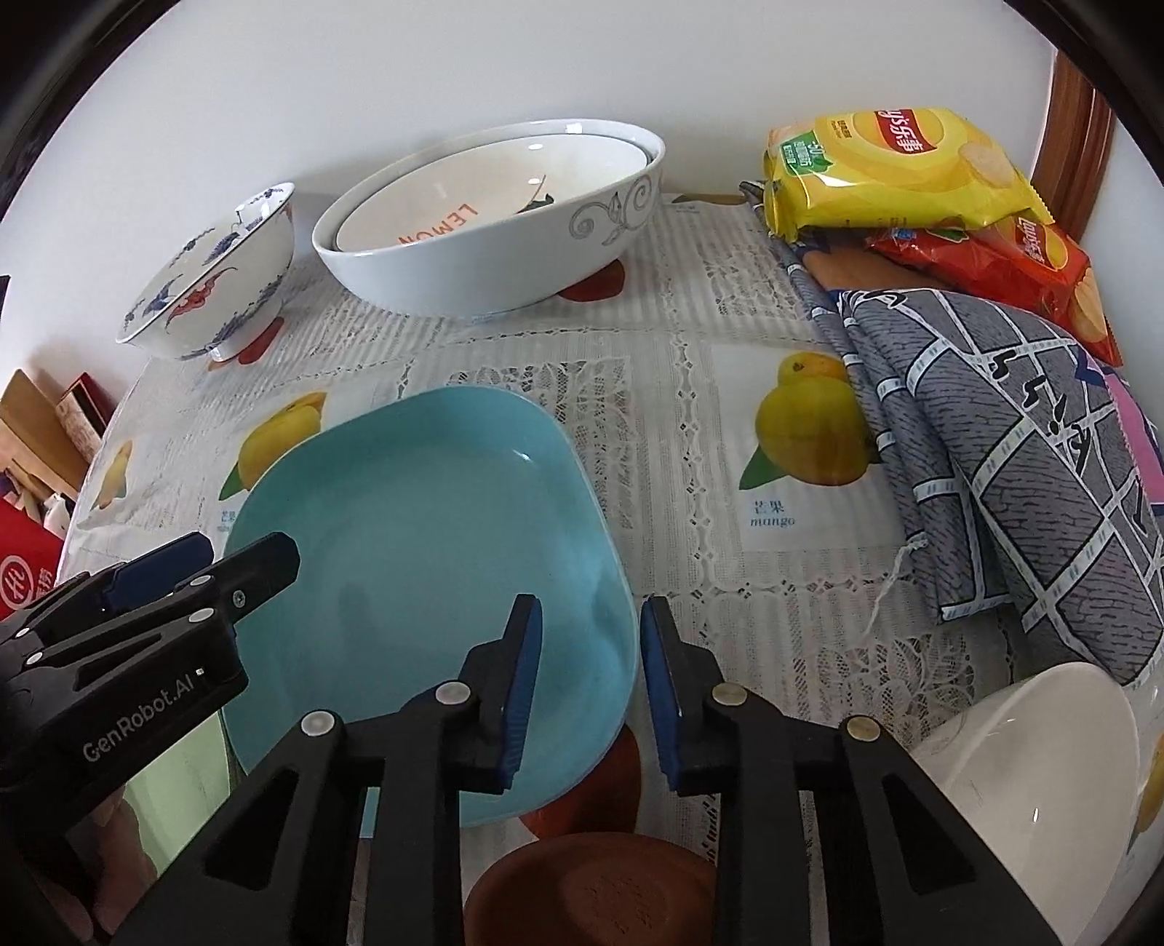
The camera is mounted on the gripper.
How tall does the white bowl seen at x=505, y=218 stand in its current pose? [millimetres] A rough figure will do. ~69 mm
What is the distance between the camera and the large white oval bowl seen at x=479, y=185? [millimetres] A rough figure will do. ~250 mm
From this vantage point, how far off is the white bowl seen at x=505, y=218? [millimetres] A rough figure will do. ~139 mm
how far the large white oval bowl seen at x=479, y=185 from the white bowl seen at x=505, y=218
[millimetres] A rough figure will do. ~165 mm
